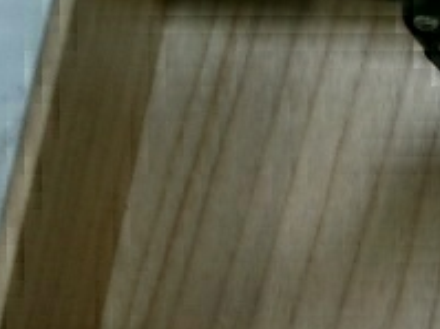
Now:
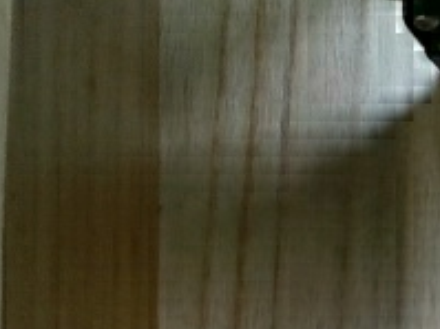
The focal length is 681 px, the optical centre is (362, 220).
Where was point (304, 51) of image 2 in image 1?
[233, 126]
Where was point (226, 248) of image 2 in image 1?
[161, 238]
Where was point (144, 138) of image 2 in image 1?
[122, 165]
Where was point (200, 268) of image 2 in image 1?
[143, 247]
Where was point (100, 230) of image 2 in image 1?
[80, 220]
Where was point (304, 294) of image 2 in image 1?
[201, 276]
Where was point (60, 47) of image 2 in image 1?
[72, 125]
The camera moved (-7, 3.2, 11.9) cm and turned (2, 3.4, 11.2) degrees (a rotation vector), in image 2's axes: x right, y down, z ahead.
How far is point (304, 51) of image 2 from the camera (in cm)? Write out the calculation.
Match in image 1: (233, 126)
Lens distortion: small
Corrected for the turn = (233, 126) rotated by (-2, -3.4, -11.2) degrees = (178, 180)
Disparity in y = 180 - 51 = 129 px
Pixels from centre = 180 - 220 = -40 px
Depth = (focal length * move down - pixels from centre * move ahead) / disparity = (681 * 3.2 - (-40) * 11.9) / 129 = (2179.2 - (-476)) / 129 = 2655.2 / 129 = 20.6 cm
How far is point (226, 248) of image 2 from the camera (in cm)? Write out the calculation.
Match in image 1: (161, 238)
Lens distortion: small
Corrected for the turn = (161, 238) rotated by (-2, -3.4, -11.2) degrees = (126, 306)
Disparity in x = 126 - 226 = -100 px
Pixels from centre = 126 - 362 = -236 px
Depth = (focal length * move right - pixels from centre * move ahead) / disparity = (681 * (-7) - (-236) * 11.9) / (-100) = (-4767 - (-2808.4)) / (-100) = -1958.6 / (-100) = 19.6 cm
